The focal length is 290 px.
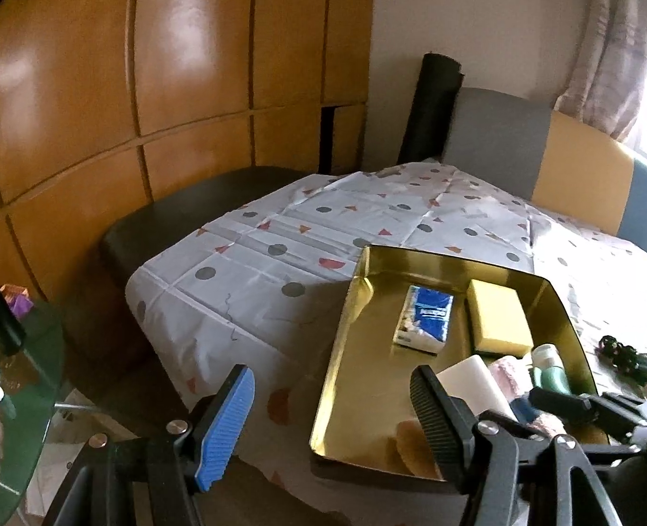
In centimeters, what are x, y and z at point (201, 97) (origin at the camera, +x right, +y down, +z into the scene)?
(-33.7, -46.7, 66.6)

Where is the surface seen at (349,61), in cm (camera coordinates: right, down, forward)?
(10.9, -93.4, 110.7)

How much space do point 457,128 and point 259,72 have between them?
739mm

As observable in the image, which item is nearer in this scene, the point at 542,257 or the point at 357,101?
the point at 542,257

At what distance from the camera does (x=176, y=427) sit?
68 mm

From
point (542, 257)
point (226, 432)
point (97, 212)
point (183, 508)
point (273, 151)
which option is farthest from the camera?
point (273, 151)

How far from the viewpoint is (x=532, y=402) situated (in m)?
0.162

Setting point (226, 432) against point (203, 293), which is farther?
point (203, 293)

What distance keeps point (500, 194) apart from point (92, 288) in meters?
1.155

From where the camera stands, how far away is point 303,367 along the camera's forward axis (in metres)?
0.276

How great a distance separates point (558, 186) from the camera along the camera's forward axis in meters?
0.762

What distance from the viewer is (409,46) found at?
1082 millimetres

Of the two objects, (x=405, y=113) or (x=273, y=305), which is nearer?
(x=273, y=305)

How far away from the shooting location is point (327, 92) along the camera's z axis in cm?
108.9

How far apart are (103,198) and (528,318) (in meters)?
0.882

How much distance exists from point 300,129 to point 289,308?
0.922m

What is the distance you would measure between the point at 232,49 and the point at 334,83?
56.0 cm

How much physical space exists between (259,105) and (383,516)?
3.382 feet

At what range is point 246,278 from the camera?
15.39 inches

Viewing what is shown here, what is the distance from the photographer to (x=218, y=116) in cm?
74.2

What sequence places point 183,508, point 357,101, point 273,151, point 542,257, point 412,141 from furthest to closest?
point 357,101, point 412,141, point 273,151, point 542,257, point 183,508

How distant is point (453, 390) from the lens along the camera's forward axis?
0.738 feet

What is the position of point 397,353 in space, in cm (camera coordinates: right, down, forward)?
(7.9, 9.6, 29.2)
